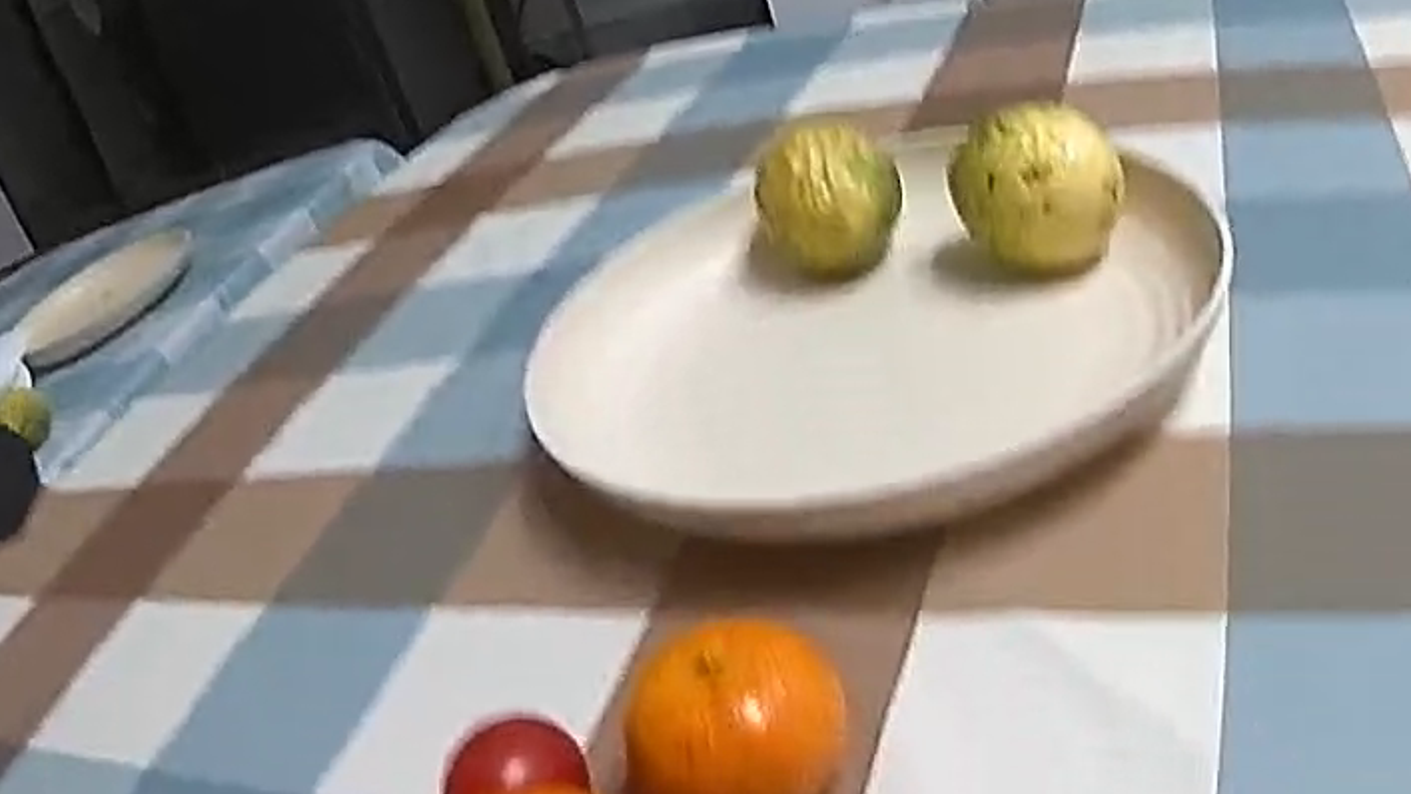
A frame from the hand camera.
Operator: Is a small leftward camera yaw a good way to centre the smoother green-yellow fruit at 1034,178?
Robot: No
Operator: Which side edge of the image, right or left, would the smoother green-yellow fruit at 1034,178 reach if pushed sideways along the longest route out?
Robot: Left
